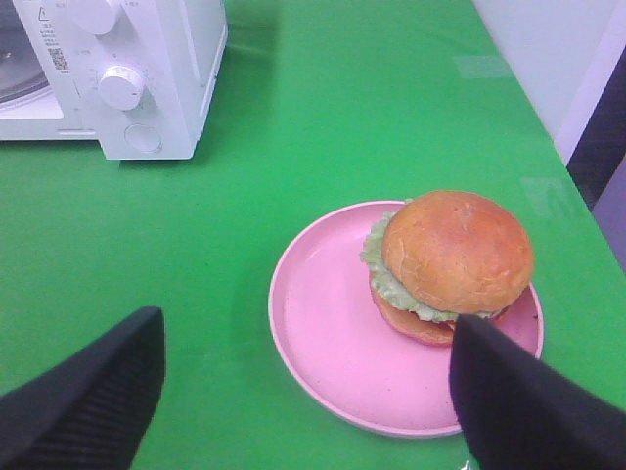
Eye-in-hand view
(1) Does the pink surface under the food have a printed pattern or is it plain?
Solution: It is plain pink with no printed pattern.
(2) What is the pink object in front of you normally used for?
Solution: It is a plate, normally used for holding or serving food.
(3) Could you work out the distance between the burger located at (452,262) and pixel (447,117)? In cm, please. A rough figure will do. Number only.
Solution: 30
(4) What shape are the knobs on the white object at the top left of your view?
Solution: The knobs are round.
